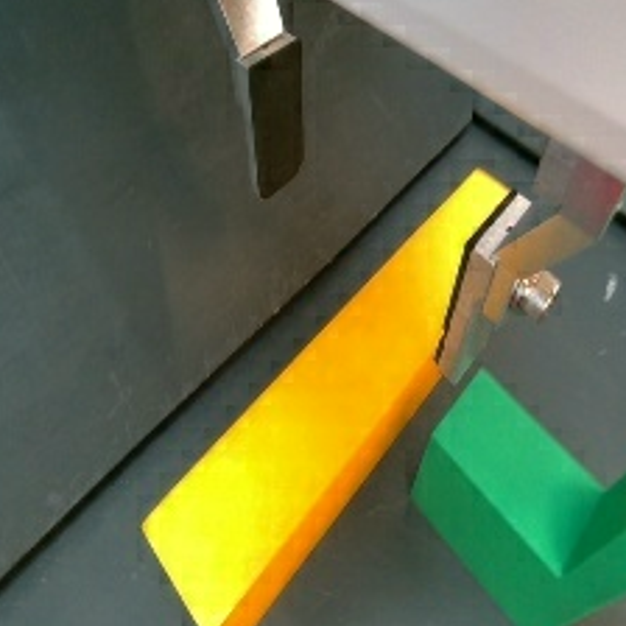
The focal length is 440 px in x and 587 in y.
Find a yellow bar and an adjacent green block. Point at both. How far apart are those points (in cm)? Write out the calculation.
Yellow bar: pixel (247, 515), depth ≈ 14.4 cm
Adjacent green block: pixel (551, 546), depth ≈ 13.4 cm
Offset in the image plane ≈ 9.6 cm
Depth offset = 14.4 − 13.4 = 1.0 cm
Total distance = √(offset in the image plane² + depth offset²) = √(9.6² + 1.0²) = 9.7 cm
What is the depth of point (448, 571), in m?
0.173
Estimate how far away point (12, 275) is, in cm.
15.8
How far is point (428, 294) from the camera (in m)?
0.189
